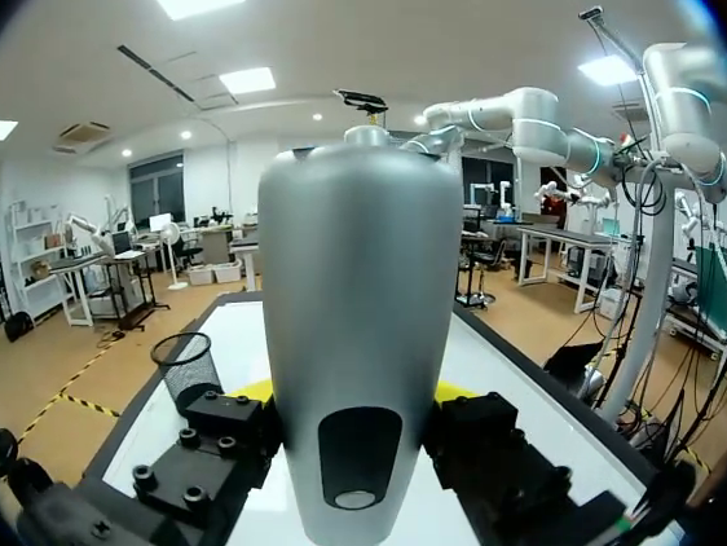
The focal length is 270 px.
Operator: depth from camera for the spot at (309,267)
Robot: 6.1 cm
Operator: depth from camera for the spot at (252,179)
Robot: 475.8 cm
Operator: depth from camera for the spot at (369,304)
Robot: 6.2 cm
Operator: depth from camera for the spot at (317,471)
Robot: 7.5 cm
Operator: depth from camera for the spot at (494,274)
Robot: 368.8 cm
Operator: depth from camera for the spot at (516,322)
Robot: 217.6 cm
